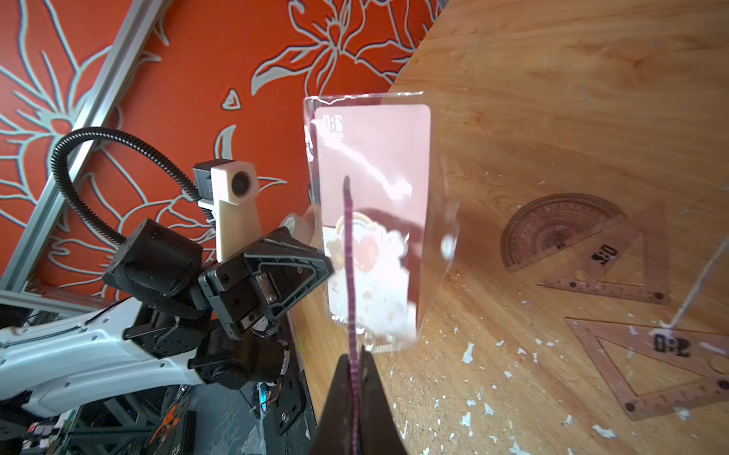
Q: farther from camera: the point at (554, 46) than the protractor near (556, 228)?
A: Yes
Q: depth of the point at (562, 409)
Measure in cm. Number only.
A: 19.9
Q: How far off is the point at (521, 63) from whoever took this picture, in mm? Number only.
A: 363
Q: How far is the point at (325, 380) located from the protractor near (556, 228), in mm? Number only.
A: 348
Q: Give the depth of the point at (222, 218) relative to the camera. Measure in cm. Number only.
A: 21.8
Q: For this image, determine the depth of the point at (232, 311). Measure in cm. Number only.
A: 22.0
